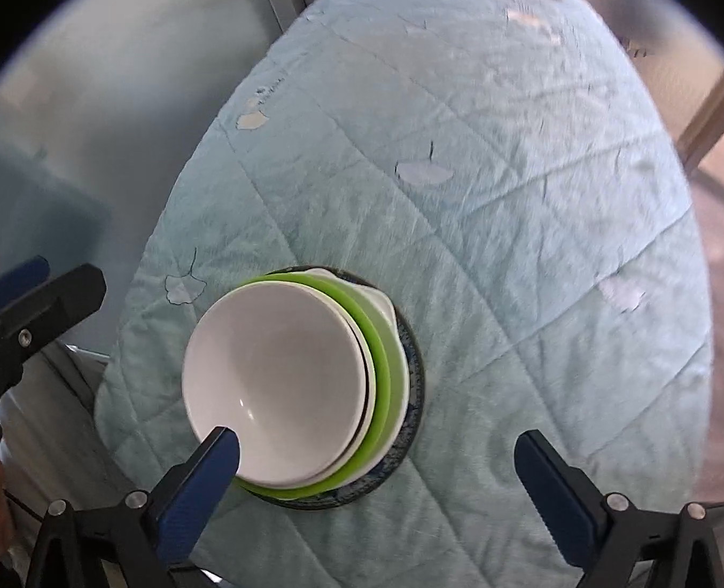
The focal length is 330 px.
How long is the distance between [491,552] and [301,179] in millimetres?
342

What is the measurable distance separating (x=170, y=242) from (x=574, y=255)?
36.9 centimetres

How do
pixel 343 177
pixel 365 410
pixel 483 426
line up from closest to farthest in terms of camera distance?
pixel 365 410 → pixel 483 426 → pixel 343 177

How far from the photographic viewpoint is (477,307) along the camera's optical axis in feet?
0.730

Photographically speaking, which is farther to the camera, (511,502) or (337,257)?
(337,257)

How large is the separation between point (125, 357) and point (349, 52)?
0.447 metres

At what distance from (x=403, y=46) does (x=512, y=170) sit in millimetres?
247

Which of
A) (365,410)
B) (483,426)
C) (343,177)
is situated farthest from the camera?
(343,177)

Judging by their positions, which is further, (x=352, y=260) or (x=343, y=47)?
(x=343, y=47)

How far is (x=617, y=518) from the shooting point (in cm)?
4.7

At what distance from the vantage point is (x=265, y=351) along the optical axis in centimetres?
15.9

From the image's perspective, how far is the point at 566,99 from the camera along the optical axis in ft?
0.909

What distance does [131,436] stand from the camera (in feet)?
0.758

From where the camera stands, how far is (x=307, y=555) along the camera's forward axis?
0.183 m

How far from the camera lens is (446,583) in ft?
0.524

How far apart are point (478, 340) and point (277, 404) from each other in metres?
0.140

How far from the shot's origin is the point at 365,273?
24.5 centimetres

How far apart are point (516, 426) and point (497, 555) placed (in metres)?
0.098

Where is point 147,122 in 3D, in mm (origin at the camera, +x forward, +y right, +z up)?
(627, -550, 460)

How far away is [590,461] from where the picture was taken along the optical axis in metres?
0.170

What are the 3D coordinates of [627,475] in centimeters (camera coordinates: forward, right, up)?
(15.7, 20.2, -13.1)

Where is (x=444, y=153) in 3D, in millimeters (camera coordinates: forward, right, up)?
(271, 72, 128)

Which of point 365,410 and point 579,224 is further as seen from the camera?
point 579,224
